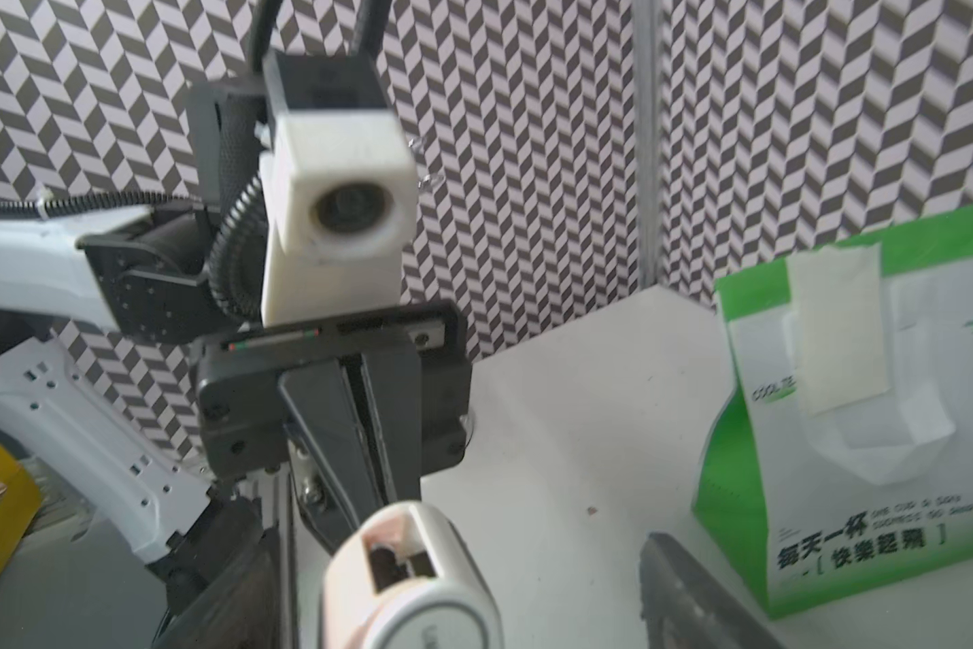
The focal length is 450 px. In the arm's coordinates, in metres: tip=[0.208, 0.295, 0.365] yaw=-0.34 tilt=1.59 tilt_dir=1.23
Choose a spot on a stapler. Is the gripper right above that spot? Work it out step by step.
Stapler: pixel (413, 603)
Where the gripper would land: (434, 563)
Gap right in the picture: about -0.001 m
Gap up in the picture: about -0.017 m
Picture right, in the arm's axes = (cos(yaw), sin(yaw)) = (cos(-0.34), sin(-0.34)) = (0.943, -0.333)
Picture up, in the arm's axes = (-sin(yaw), cos(yaw)) = (0.333, 0.943)
Move = gap right * picture right + gap up * picture up = -0.001 * (0.943, -0.333) + (-0.017) * (0.333, 0.943) = (-0.007, -0.016) m
Goal = tip + move = (0.208, 0.295) + (-0.007, -0.016) = (0.201, 0.279) m
Length of the move = sqrt((-0.007)^2 + (-0.016)^2) = 0.017 m
Lined up (within 0.02 m)? 0.017 < 0.02, so yes
